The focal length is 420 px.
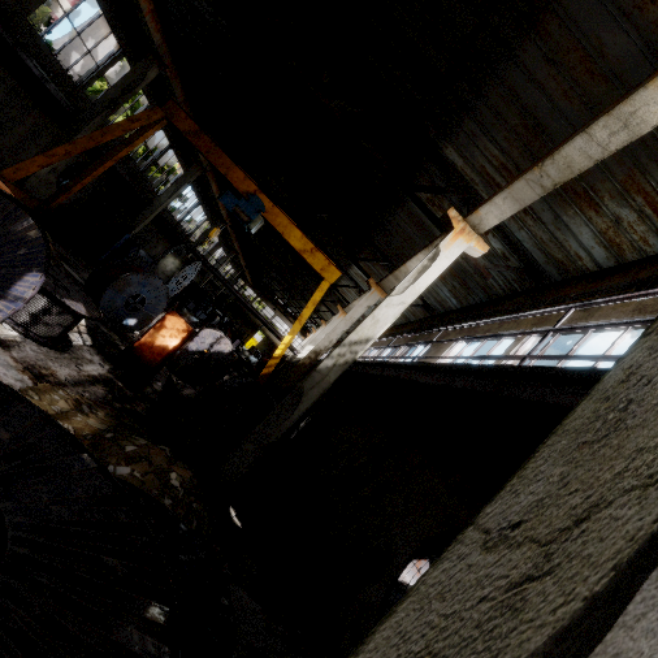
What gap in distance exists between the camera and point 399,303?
8.98 metres

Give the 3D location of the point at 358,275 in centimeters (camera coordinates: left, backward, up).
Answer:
(-170, -2488, 306)

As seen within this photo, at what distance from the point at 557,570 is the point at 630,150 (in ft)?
28.7

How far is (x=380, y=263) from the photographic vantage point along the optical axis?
63.7ft

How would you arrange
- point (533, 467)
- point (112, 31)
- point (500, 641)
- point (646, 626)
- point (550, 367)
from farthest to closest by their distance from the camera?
1. point (112, 31)
2. point (550, 367)
3. point (533, 467)
4. point (500, 641)
5. point (646, 626)

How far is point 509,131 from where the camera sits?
9080 millimetres

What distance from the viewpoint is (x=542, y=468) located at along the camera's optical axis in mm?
1117

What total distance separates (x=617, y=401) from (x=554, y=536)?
1.41 ft

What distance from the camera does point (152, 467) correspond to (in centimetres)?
572

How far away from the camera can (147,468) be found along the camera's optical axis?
18.6 feet

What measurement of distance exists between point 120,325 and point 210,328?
9.12 feet

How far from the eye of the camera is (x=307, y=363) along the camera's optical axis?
16.6 meters

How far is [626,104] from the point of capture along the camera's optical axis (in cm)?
510

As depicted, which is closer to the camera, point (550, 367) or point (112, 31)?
point (550, 367)

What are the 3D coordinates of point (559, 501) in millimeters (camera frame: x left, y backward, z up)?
(-558, -981, -421)

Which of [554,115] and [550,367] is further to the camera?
[554,115]

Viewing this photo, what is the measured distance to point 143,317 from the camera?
1263 cm

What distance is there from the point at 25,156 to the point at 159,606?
23.4 m

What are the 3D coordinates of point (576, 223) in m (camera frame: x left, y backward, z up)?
(-5.43, -9.36, 2.28)

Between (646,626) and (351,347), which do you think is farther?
(351,347)

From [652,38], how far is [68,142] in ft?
54.4

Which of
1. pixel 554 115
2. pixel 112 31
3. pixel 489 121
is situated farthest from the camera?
pixel 112 31

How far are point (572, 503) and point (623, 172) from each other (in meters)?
8.85
